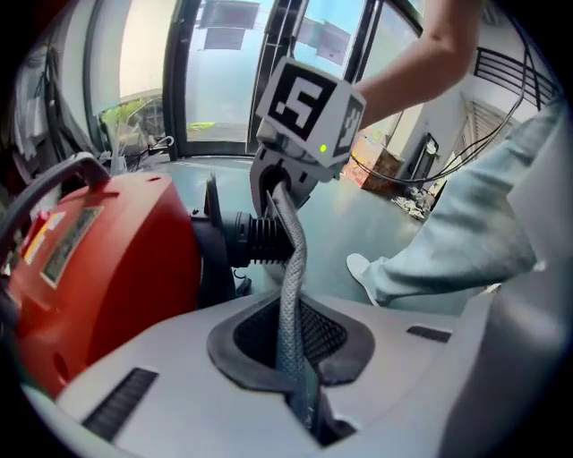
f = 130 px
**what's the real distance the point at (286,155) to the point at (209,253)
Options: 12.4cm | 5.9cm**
12.4cm

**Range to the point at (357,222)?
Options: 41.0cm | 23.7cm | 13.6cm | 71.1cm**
71.1cm

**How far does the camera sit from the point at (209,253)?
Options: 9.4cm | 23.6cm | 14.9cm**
9.4cm

